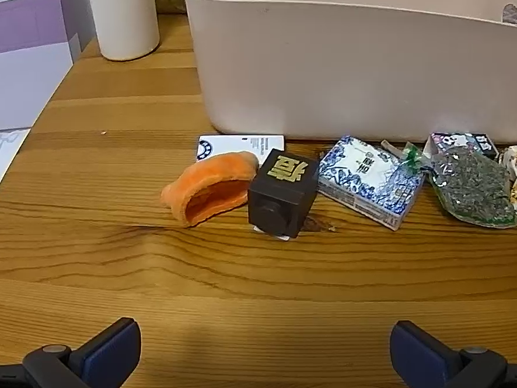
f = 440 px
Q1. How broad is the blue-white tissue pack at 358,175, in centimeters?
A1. I'd estimate 6.4 cm.

